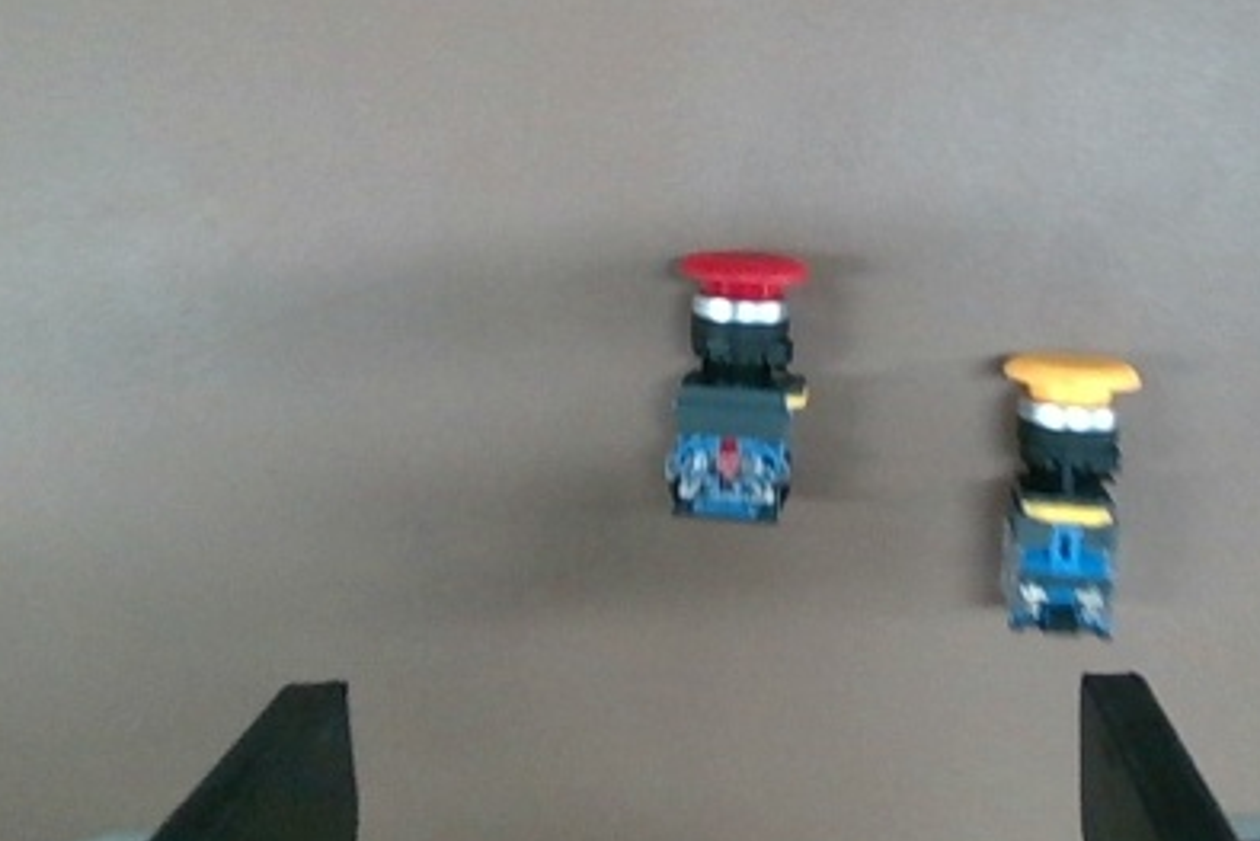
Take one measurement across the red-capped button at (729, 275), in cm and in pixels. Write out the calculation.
Actual size ≈ 3.6 cm
Opposite edges: (685, 275), (807, 275)
Size in the image = 807 - 685 = 122 px
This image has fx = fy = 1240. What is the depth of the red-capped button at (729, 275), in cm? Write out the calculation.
Depth = focal length · actual size / size in the image = 1240 · 3.6 / 122 = 36.6 cm
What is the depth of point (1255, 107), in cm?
37.3
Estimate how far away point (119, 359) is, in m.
0.411
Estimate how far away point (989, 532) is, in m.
0.386
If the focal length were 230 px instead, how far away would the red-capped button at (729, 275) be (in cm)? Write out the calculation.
Depth = focal length · actual size / size in the image = 230 · 3.6 / 122 = 6.8 cm
